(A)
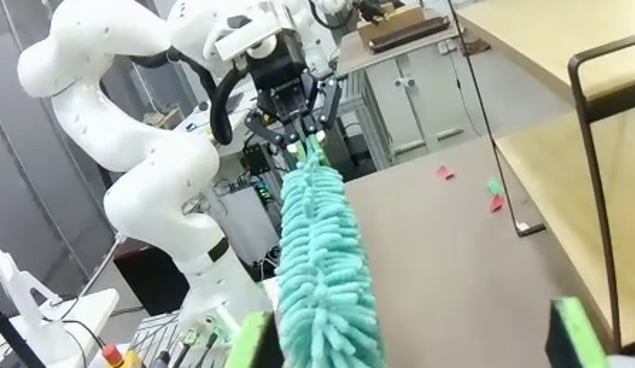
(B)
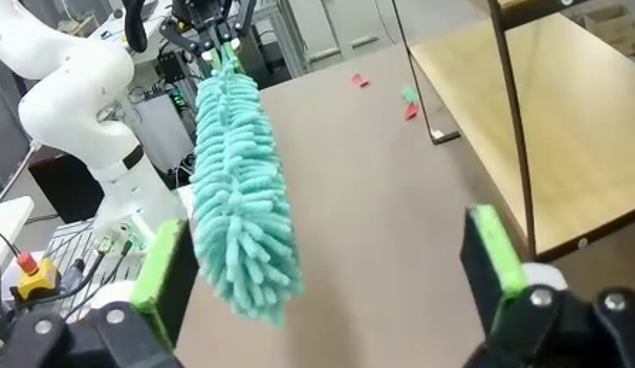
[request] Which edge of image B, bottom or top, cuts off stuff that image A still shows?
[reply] top
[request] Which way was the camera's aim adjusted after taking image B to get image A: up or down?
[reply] up
